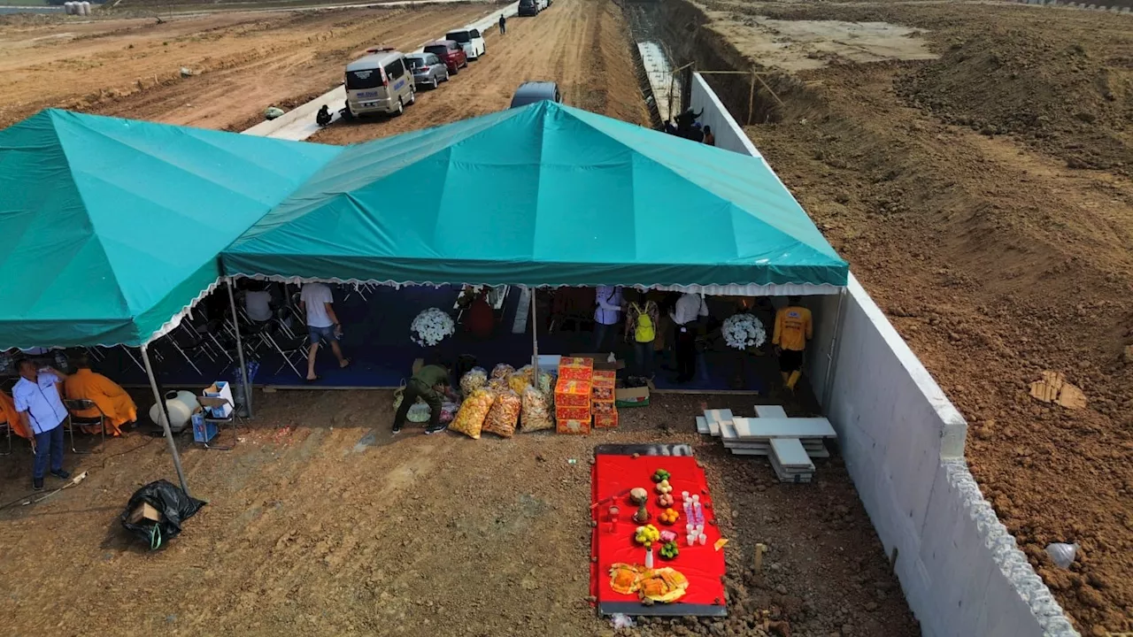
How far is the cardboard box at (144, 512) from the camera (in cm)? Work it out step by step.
Edges: (128, 516), (160, 514)
True span ~ 31.9 cm
Apparent span = sqrt((160 - 128)**2 + (516 - 514)**2) = 32 px
Focal length ~ 710 px
Depth = focal length * true span / apparent span = 710 * 31.9 / 32 = 707.8 cm
